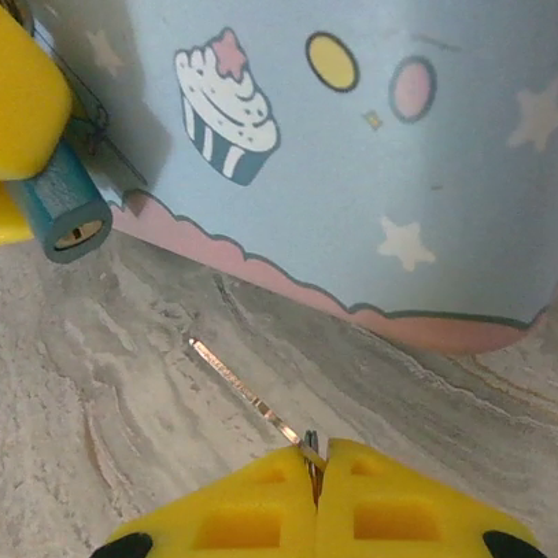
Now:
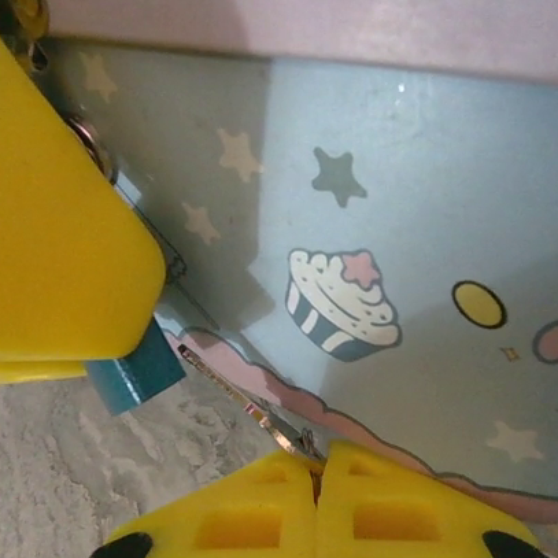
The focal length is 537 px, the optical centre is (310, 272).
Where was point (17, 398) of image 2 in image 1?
[10, 314]
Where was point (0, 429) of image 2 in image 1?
out of view
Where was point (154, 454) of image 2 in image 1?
[129, 346]
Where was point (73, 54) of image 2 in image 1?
out of view
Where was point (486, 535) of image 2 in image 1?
on the gripper
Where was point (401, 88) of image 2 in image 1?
out of view
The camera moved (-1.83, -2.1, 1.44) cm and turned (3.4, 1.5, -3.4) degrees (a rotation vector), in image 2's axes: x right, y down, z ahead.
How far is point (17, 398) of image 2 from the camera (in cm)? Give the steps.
Same point in image 1: (10, 314)
Lens distortion: small
Corrected for the turn = (10, 314) rotated by (-3.4, -1.5, 3.4) degrees = (-13, 328)
Parallax in y = 328 - 398 = -70 px
Pixels from centre = 328 - 272 = 56 px
Depth = (focal length * move down - pixels from centre * move ahead) / parallax = (537 * (-2.1) - 56 * 1.44) / (-70) = (-1127.7 - 80.64) / (-70) = -1208.34 / (-70) = 17.3 cm
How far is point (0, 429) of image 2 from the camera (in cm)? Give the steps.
Same point in image 1: out of view, so can't triangulate
Depth: about 16.5 cm
